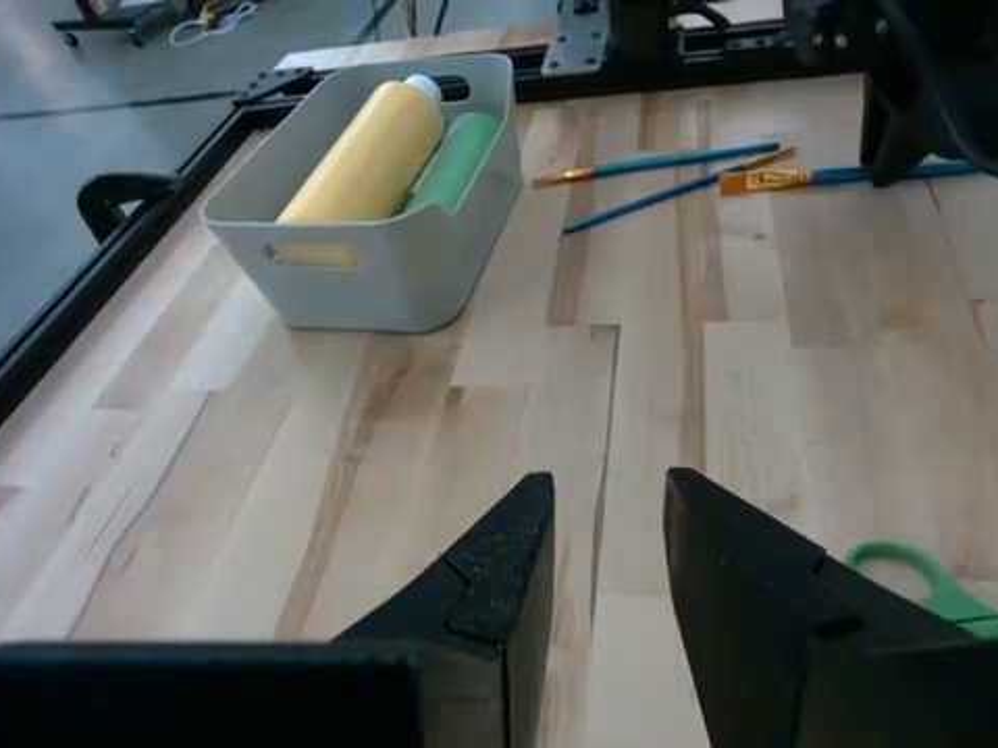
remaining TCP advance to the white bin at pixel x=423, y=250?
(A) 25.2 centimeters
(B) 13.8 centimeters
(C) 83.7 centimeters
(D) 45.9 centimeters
A
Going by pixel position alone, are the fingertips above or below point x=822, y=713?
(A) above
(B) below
A
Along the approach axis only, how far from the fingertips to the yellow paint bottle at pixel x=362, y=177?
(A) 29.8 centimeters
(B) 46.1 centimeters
A
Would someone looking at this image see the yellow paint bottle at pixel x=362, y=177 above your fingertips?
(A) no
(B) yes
B
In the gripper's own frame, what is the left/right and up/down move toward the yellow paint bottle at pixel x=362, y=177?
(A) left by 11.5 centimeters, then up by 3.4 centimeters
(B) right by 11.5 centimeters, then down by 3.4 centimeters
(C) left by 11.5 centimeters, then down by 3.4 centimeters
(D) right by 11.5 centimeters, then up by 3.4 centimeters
A
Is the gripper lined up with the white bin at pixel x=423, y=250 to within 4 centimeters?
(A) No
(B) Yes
A
